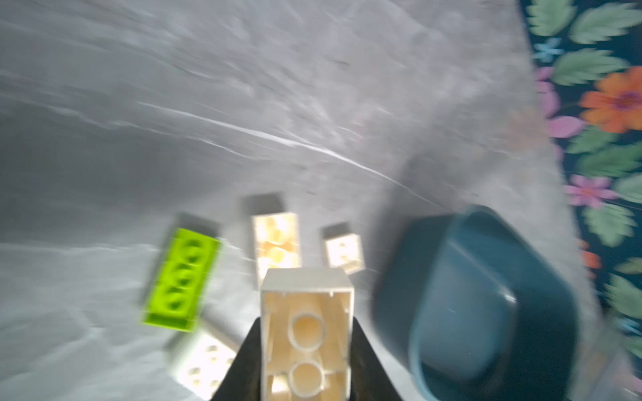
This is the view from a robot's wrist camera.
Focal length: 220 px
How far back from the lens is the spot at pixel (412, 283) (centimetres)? 19 cm.
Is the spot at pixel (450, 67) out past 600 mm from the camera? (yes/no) No.
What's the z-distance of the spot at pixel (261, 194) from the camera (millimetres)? 197 mm.
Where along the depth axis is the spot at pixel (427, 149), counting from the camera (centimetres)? 27 cm.
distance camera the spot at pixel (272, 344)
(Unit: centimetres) 8 cm.
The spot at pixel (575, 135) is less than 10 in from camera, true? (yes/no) No.
